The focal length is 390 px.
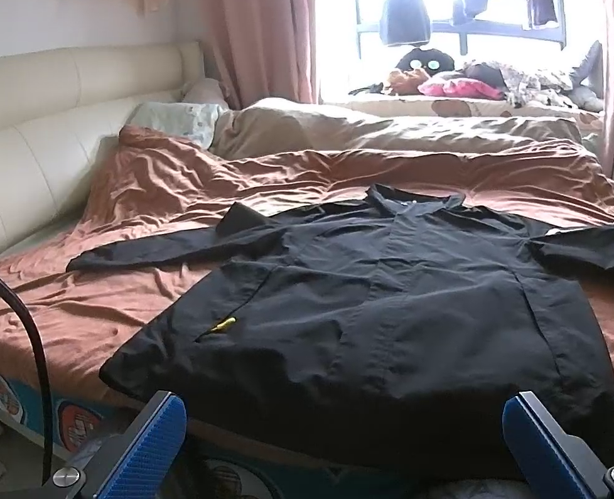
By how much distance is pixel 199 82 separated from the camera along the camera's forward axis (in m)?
1.962

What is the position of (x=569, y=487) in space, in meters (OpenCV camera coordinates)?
(0.061, 0.055, 0.064)

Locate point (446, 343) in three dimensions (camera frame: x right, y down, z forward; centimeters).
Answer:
(13.8, 9.3, 36.5)

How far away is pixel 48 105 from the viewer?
41.85 inches

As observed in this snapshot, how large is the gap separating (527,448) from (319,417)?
25.8 cm

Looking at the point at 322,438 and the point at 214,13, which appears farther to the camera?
the point at 214,13

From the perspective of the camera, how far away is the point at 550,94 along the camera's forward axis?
1.500 meters

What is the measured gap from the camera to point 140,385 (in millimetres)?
366

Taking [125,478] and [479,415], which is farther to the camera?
[479,415]

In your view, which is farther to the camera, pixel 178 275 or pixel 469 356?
pixel 178 275

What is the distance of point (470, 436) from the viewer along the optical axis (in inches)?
11.07

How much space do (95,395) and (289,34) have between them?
6.360ft

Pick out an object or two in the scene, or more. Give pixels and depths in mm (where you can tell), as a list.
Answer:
- black cable (30, 324)
- cream headboard (3, 138)
- large black jacket (381, 313): 424 mm
- rust-brown bed cover (123, 225)
- small yellow tag (224, 324): 450 mm

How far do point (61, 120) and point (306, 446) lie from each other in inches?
52.57

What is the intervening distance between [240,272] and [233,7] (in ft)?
6.052

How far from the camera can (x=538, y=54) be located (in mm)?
1914

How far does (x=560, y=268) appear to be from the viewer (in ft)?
1.622

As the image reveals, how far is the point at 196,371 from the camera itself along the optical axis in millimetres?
370
